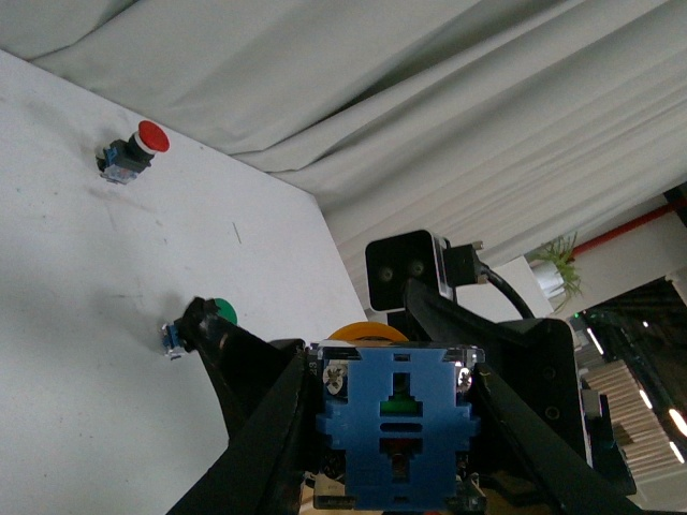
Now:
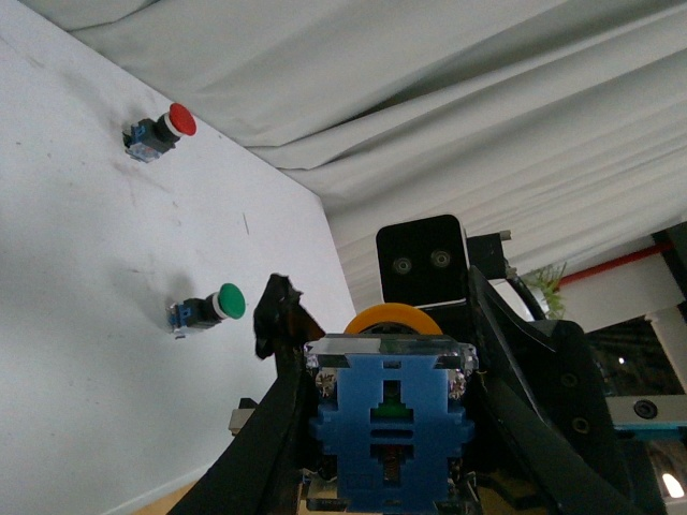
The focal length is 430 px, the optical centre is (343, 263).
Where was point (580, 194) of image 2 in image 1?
[581, 162]
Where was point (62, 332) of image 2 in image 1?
[47, 369]
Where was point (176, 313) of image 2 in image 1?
[168, 334]
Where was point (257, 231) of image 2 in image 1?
[249, 238]
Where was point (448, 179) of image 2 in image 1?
[442, 163]
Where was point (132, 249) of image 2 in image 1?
[116, 274]
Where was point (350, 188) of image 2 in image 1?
[343, 183]
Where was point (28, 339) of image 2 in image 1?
[10, 381]
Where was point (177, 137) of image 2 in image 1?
[151, 155]
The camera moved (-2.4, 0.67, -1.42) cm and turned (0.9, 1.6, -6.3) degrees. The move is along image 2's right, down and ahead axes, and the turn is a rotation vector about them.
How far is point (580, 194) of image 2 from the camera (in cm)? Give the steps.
Match in image 1: (581, 162)
Lens distortion: small
With the camera's turn undone = (581, 162) rotated by (-0.9, -1.6, 6.3) degrees = (574, 196)
Shift in x = 574 - 580 = -6 px, too small to triangulate
Estimated depth ≈ 127.3 cm
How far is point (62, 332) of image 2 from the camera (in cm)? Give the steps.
Match in image 1: (47, 369)
Lens distortion: small
With the camera's turn undone = (47, 369) rotated by (-0.9, -1.6, 6.3) degrees = (17, 344)
Shift in x = 17 - 62 = -45 px
Pixels from centre = 17 - 343 = -326 px
Depth = (focal length × move right - pixels from centre × move ahead) / shift = (430 × (-2.4) - (-326) × (-1.42)) / (-45) = (-1032 - 462.92) / (-45) = -1494.92 / (-45) = 33.2 cm
